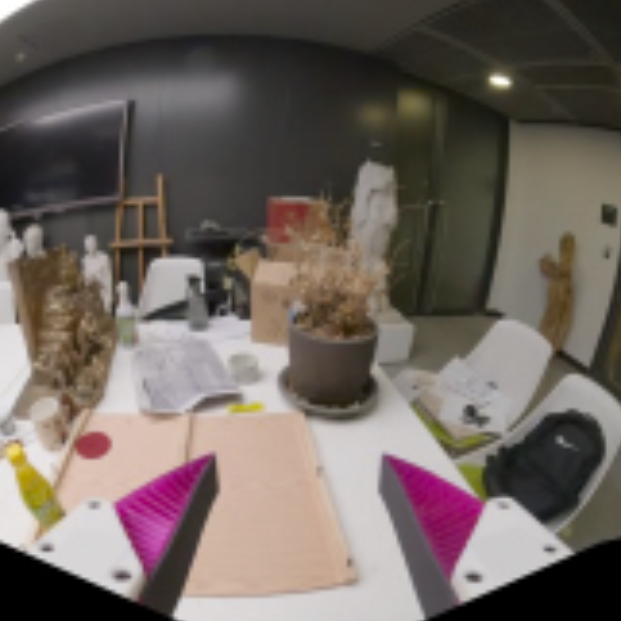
[request] i need the depth for the white table at pixel 364,445
Use feet. No need to be exact.
[reply] Its depth is about 2 ft.
[request] i need the depth for the tan rectangular board at pixel 268,503
Use feet. No need to be exact.
[reply] Its depth is about 2 ft.
[request] i need the depth for the point at 387,190
Use feet. No need to be exact.
[reply] Its depth is about 8 ft.
[request] i need the depth for the point at 86,121
Use feet. No need to be exact.
[reply] Its depth is about 6 ft.
[request] i need the depth for the point at 28,206
Use feet. No need to be exact.
[reply] Its depth is about 6 ft.
[request] i need the depth for the point at 433,98
Use feet. No need to be exact.
[reply] Its depth is about 10 ft.
[request] Is it the point at 453,395 or the point at 241,522 that's farther from the camera?
[reply] I'd go with the point at 453,395.
[request] Check: the point at 117,399 nearer than 5 ft to camera?
[reply] yes
